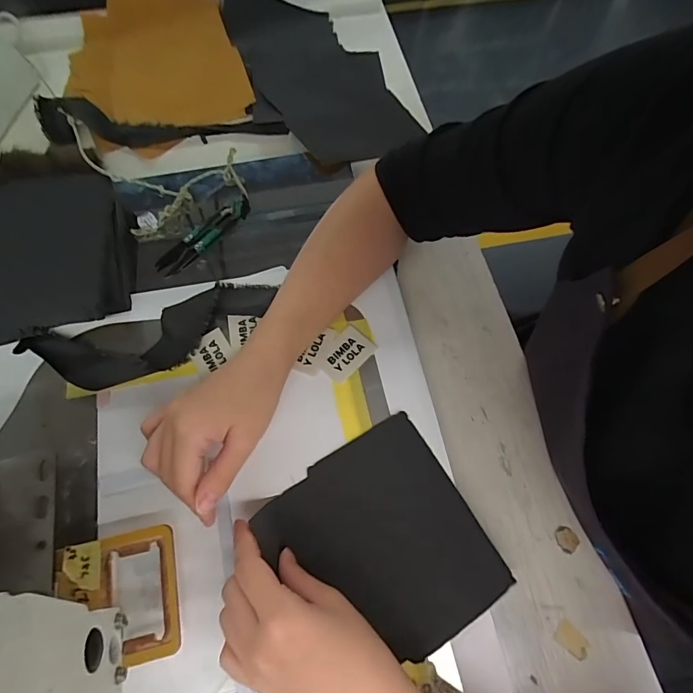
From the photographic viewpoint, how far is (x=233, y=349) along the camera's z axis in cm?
36.5

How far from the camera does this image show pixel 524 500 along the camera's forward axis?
1.145 ft

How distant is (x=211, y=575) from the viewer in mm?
297

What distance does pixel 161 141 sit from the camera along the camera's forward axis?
0.473 m

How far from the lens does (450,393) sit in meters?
0.376

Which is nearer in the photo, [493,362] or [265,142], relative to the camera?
[493,362]

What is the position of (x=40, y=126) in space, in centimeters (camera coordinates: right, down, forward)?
(-33.9, -24.4, 46.2)

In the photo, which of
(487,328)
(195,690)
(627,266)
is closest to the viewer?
(627,266)

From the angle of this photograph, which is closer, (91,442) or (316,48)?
(91,442)

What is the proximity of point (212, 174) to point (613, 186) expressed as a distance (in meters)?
0.362

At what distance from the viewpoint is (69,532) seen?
311 mm

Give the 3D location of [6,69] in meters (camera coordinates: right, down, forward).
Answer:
(-0.380, -0.310, 0.465)

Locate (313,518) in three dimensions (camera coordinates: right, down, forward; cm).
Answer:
(-2.5, 13.5, 32.1)

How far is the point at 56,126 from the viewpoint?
1.509ft

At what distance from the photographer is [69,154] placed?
415 mm

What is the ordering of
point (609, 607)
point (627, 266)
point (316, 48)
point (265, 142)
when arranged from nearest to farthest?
point (627, 266)
point (609, 607)
point (265, 142)
point (316, 48)

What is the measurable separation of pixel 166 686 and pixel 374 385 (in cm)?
26.0

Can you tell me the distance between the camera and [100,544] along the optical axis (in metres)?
0.286

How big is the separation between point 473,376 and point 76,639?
1.084 feet

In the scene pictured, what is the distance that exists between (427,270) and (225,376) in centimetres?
23.0

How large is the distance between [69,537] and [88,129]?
1.399 ft

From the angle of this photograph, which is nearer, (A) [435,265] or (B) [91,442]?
(B) [91,442]

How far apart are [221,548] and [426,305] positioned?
0.910 feet
